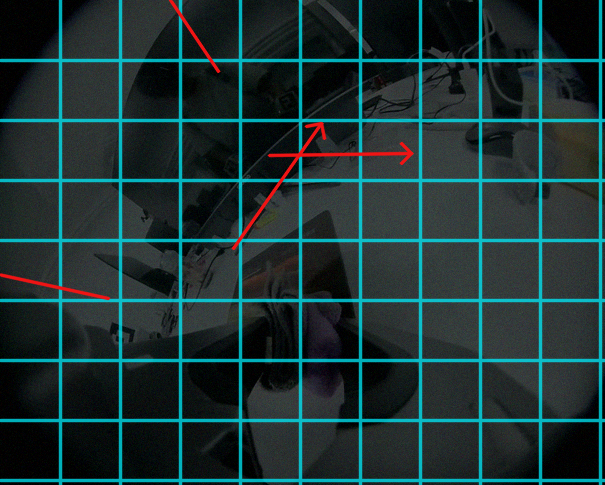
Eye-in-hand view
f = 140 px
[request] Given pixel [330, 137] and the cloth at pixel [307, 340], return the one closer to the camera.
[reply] the cloth at pixel [307, 340]
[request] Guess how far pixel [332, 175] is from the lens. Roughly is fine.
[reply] about 271mm
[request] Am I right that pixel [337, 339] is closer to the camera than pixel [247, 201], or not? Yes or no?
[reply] yes
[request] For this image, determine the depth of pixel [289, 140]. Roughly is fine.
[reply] about 236mm
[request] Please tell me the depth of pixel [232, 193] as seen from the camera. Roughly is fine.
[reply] about 310mm
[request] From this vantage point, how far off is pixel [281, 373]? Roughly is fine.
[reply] about 73mm
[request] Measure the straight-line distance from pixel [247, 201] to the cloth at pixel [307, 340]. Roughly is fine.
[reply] about 425mm
